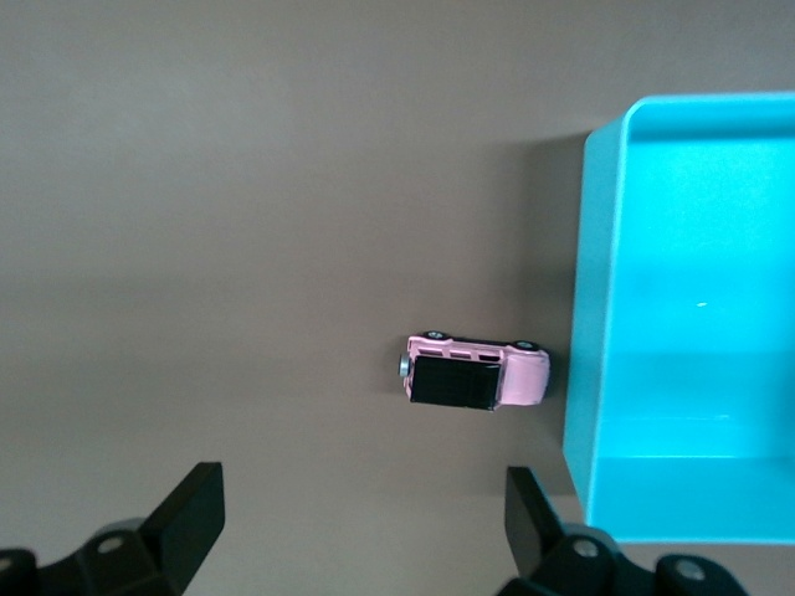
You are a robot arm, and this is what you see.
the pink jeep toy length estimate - 12.9 cm
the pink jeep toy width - 5.9 cm
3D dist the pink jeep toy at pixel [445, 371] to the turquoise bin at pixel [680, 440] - 24.8 cm
